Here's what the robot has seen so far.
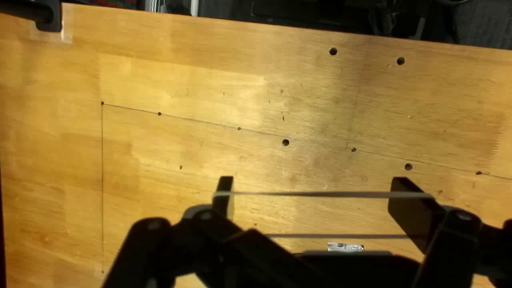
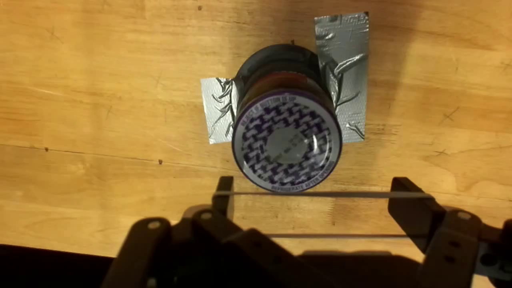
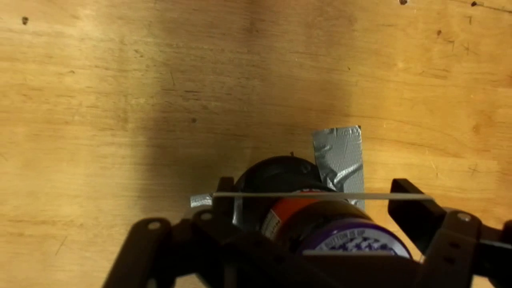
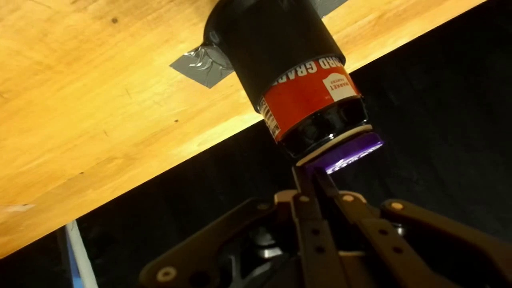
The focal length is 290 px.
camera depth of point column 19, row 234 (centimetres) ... 46.3
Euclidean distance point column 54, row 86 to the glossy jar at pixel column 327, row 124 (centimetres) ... 19.4
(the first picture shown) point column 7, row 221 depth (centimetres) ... 58.2
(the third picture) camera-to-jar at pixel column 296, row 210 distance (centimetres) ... 18.1
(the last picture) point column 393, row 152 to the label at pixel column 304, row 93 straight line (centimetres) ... 64.4
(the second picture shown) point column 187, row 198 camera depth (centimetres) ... 35.6
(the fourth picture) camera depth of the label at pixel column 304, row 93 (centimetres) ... 19.8
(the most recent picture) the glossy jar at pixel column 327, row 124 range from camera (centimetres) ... 19.4
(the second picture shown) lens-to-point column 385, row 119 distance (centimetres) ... 30.5
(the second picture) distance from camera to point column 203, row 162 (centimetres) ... 33.7
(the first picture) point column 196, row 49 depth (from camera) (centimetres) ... 40.9
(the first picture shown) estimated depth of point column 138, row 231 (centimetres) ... 10.2
